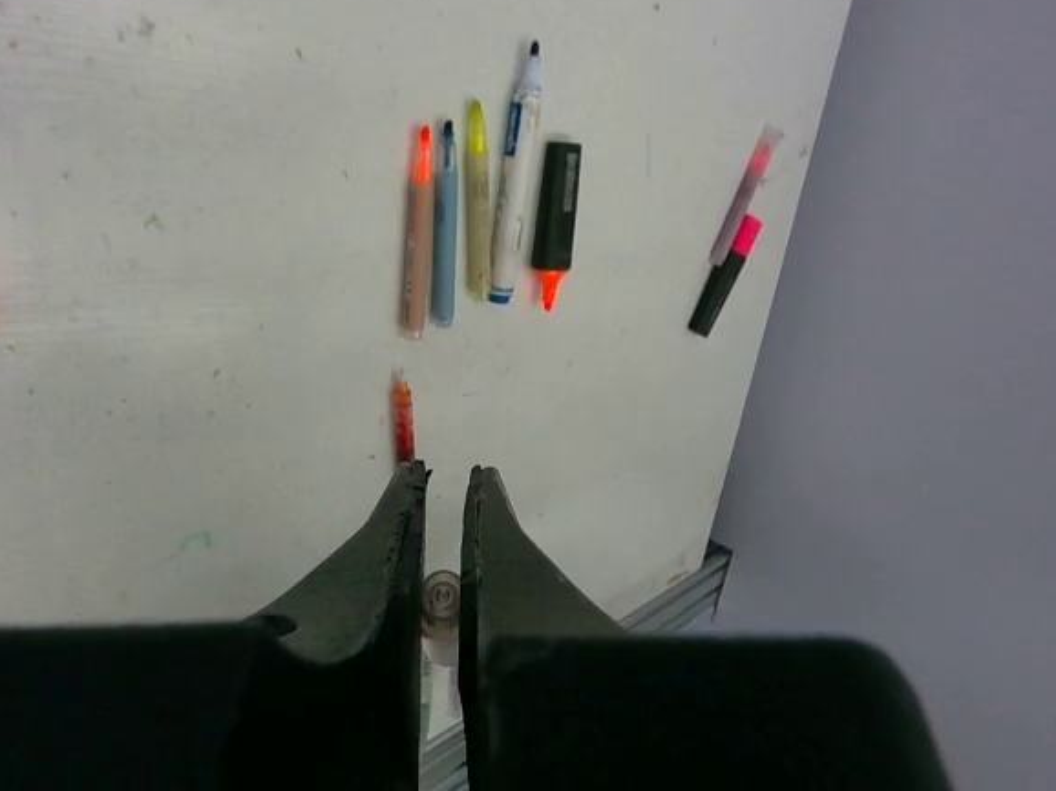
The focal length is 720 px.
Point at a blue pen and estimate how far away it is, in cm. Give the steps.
Position in the image: (448, 174)
Endpoints: (441, 326), (449, 121)
Apparent size = sqrt((449 - 441)^2 + (326 - 121)^2) = 205 px
Physical size: about 10.4 cm
Depth = focal length * physical size / apparent size = 720 * 10.4 / 205 = 36.5 cm
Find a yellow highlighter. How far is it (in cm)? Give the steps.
Position in the image: (477, 134)
Endpoints: (479, 103), (479, 298)
Apparent size = 298 - 103 = 195 px
Physical size: about 10.3 cm
Depth = focal length * physical size / apparent size = 720 * 10.3 / 195 = 38.0 cm
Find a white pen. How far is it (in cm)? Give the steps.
Position in the image: (525, 101)
Endpoints: (500, 302), (533, 43)
Apparent size = sqrt((533 - 500)^2 + (302 - 43)^2) = 261 px
Physical size: about 13.7 cm
Depth = focal length * physical size / apparent size = 720 * 13.7 / 261 = 37.8 cm
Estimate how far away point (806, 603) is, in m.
0.767
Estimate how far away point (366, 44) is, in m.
0.307
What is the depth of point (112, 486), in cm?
29.0
